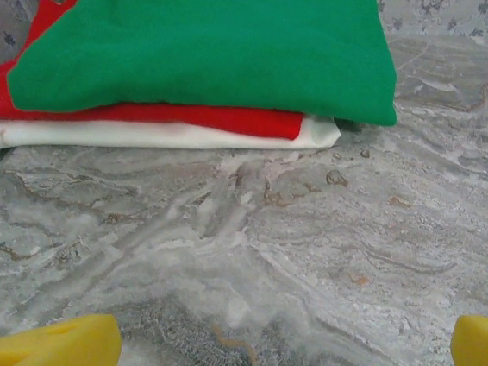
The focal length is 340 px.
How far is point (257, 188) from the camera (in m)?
0.221
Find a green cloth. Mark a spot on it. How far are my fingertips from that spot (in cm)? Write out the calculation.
Where the fingertips would meet: pixel (284, 335), depth ≈ 9.3 cm
Green cloth: pixel (309, 56), depth ≈ 22.0 cm
Forward = object depth - fingertip depth = 22.0 - 9.3 = 12.7 cm
Right of the fingertips ≈ 1.8 cm
Down from the fingertips ≈ -13.4 cm
Distance = sqrt(forward^2 + right^2 + down^2) = sqrt(12.7^2 + 1.8^2 + (-13.4)^2) = 18.5 cm
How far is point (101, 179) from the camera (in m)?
0.227
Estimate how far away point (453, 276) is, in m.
0.180
